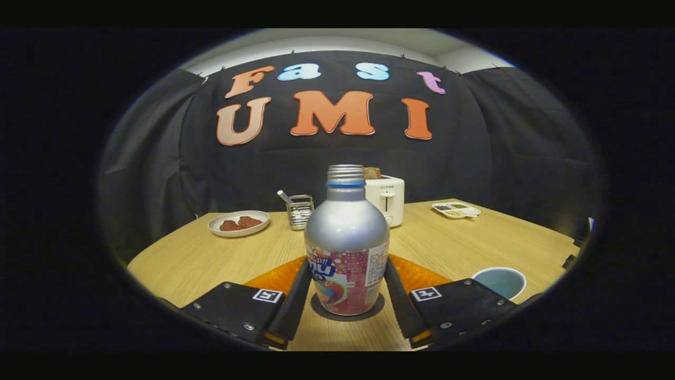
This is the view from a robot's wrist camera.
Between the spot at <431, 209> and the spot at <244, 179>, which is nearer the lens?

The spot at <431, 209>, it seems.

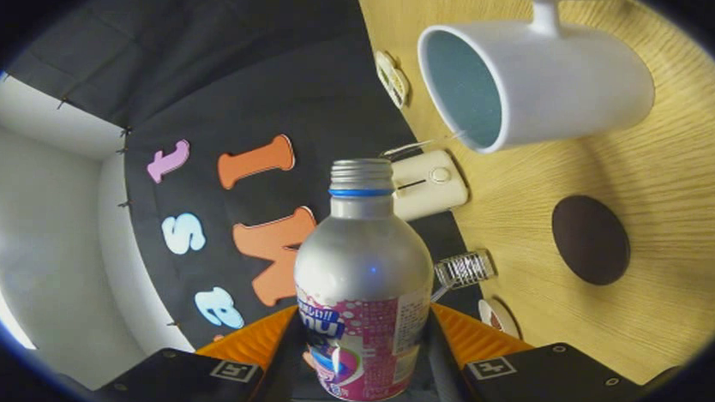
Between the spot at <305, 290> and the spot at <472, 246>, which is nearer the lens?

The spot at <305, 290>, it seems.

